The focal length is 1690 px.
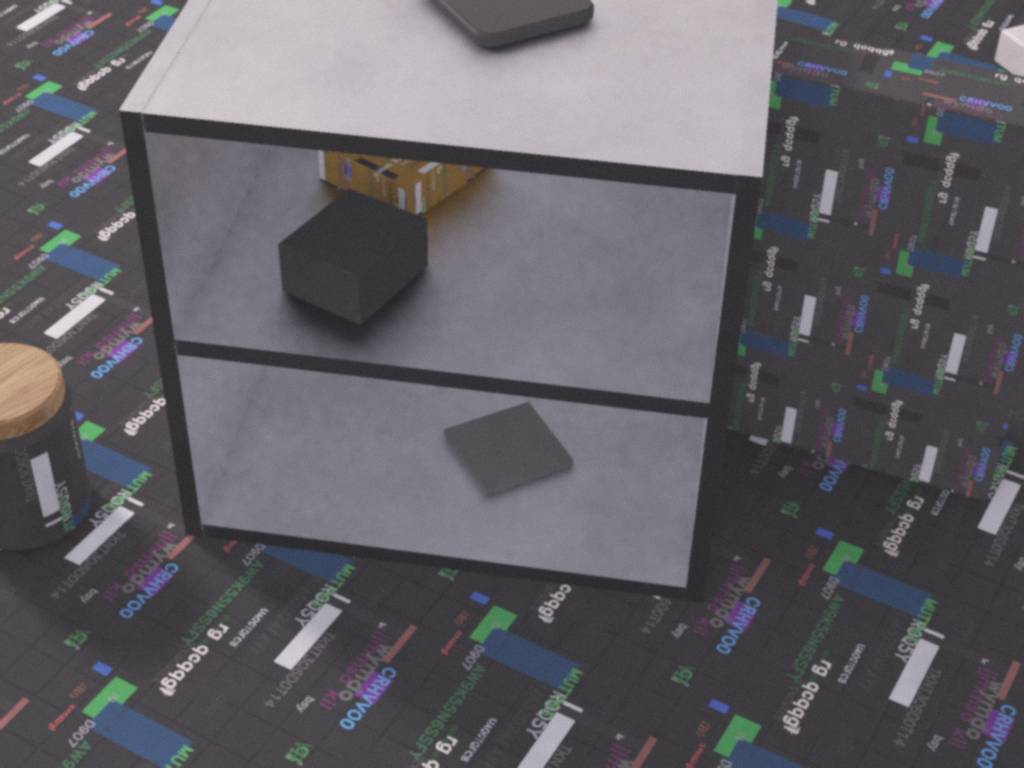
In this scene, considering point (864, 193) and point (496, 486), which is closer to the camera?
point (864, 193)

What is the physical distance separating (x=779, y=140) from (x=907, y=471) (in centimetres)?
25.0

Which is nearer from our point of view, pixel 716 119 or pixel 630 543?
pixel 716 119

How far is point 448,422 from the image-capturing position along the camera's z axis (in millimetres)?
1114

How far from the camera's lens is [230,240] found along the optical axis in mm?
1014

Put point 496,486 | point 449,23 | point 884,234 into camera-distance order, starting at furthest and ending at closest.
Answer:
point 496,486
point 884,234
point 449,23

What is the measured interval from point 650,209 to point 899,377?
187 millimetres

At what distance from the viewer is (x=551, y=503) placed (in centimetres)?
105.9

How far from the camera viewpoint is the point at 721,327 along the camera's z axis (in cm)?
87.6

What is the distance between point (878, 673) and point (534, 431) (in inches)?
10.65

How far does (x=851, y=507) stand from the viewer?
107.7 cm

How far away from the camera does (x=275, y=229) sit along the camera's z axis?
3.358 ft

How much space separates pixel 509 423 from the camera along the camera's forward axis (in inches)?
43.57

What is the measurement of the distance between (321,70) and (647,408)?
25.1 centimetres

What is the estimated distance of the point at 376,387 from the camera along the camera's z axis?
1139 mm

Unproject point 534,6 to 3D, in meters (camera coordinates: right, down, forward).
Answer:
(0.012, -0.206, 0.919)

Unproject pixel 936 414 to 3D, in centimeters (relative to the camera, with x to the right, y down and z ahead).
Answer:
(26.5, 1.9, 105.5)
